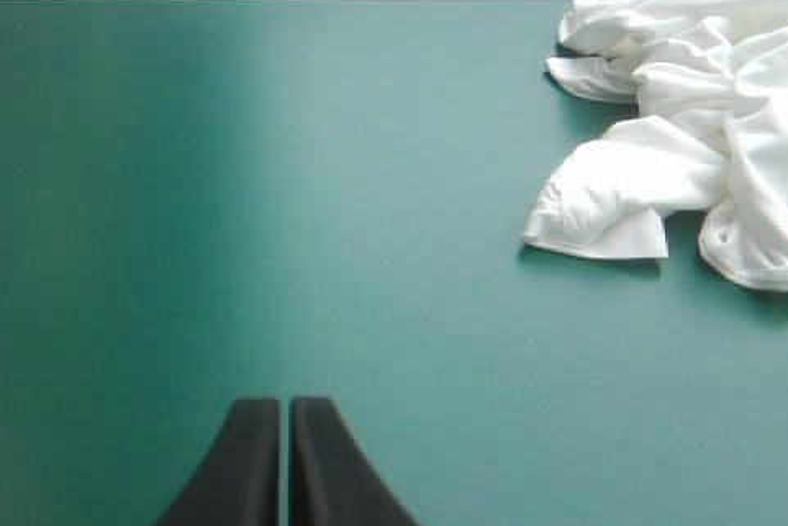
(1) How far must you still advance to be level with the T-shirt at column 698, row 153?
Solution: approx. 35 centimetres
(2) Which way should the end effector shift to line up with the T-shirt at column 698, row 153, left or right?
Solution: right
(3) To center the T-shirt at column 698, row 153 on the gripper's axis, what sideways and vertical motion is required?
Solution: 24 centimetres right and 5 centimetres down
